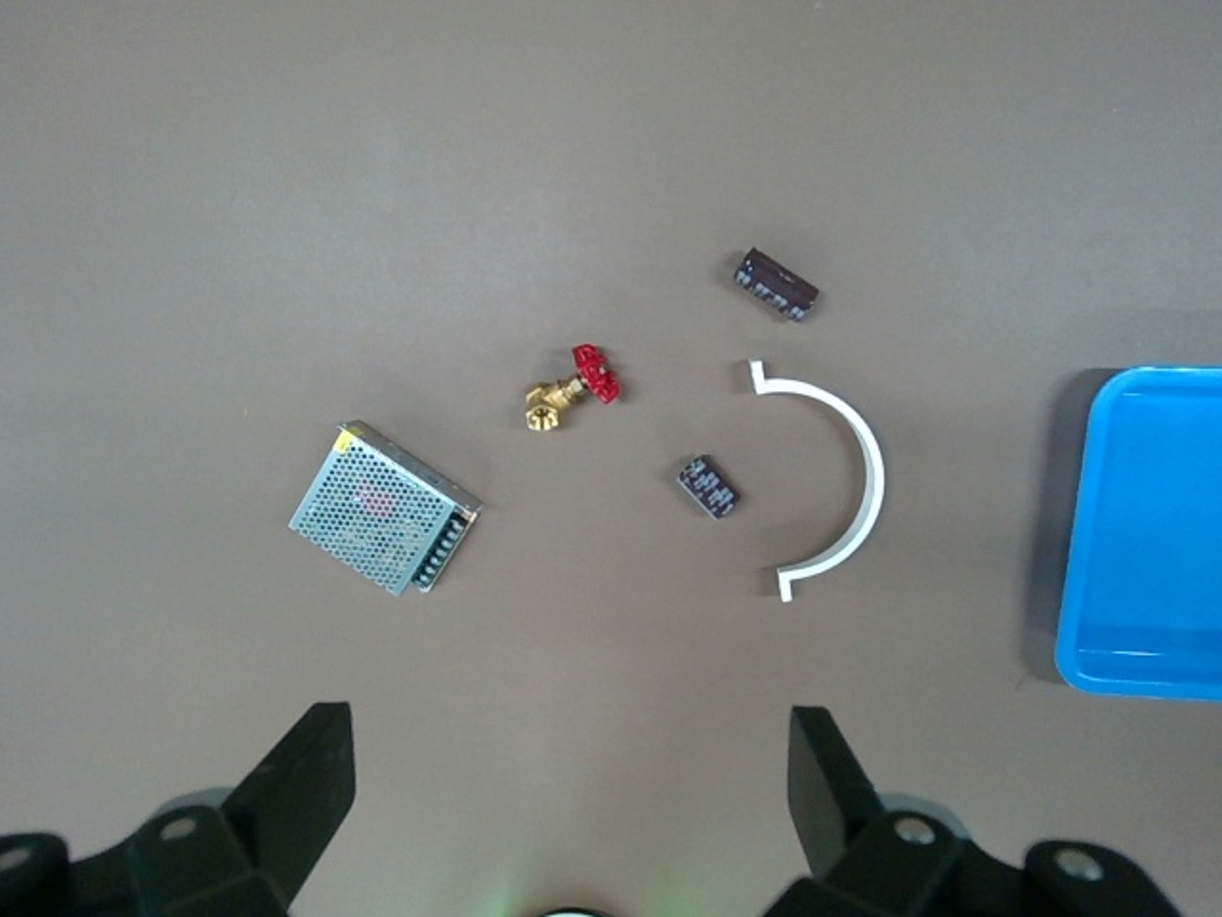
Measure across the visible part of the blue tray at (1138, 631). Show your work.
Real size: about 26.3 cm
Opposite edges: (1138, 369), (1138, 694)
Size in pixels = 694 - 369 = 325 px
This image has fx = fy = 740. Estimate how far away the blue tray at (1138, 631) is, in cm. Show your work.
Distance = focal length * real size / size in pixels = 740 * 26.3 / 325 = 59.9 cm
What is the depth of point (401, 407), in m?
0.625
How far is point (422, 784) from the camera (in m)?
0.692
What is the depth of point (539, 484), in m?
0.629
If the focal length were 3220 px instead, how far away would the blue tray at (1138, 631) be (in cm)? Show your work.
Distance = focal length * real size / size in pixels = 3220 * 26.3 / 325 = 260.6 cm
